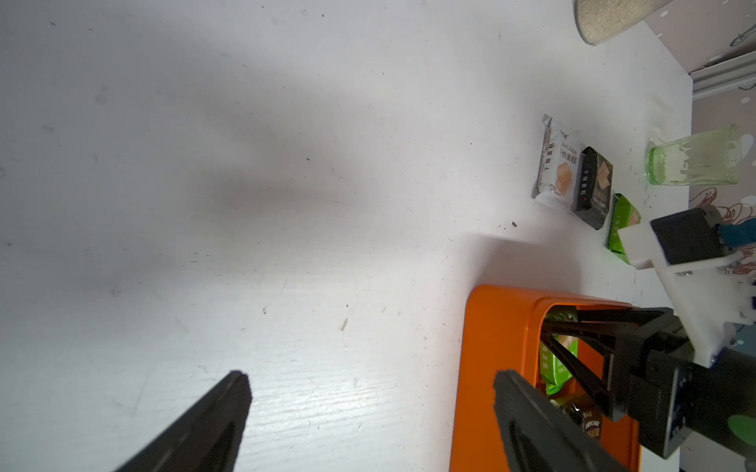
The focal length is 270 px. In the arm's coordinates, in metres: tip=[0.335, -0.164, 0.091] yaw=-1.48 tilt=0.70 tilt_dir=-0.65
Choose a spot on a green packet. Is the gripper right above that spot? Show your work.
Green packet: at (555, 374)
Going straight down, the gripper lands at: (311, 321)
Gap right in the image ≈ 0.208 m
Gap up in the image ≈ -0.065 m
Image right, in the arm's axes = (cos(yaw), sin(yaw)) = (cos(-1.48), sin(-1.48)) = (0.091, -0.996)
Image up, in the arm's axes = (-sin(yaw), cos(yaw)) = (0.996, 0.091)
Move = gap right * image right + gap up * image up = 0.208 * (0.091, -0.996) + (-0.065) * (0.996, 0.091) = (-0.046, -0.213) m
Goal = tip + move = (0.335, -0.164) + (-0.046, -0.213) = (0.289, -0.377) m
Distance to move = sqrt((-0.046)^2 + (-0.213)^2) = 0.218 m
Lined up (within 0.02 m)? 0.218 >= 0.02, so no
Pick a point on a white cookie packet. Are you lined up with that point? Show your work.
White cookie packet: at (560, 153)
Going straight down, the gripper lands at: (311, 321)
Gap right in the image ≈ 0.250 m
Gap up in the image ≈ 0.129 m
Image right, in the arm's axes = (cos(yaw), sin(yaw)) = (cos(-1.48), sin(-1.48)) = (0.091, -0.996)
Image up, in the arm's axes = (-sin(yaw), cos(yaw)) = (0.996, 0.091)
Move = gap right * image right + gap up * image up = 0.250 * (0.091, -0.996) + 0.129 * (0.996, 0.091) = (0.151, -0.237) m
Goal = tip + move = (0.335, -0.164) + (0.151, -0.237) = (0.486, -0.401) m
Distance to move = sqrt(0.151^2 + (-0.237)^2) = 0.281 m
Lined up (within 0.02 m)? 0.281 >= 0.02, so no
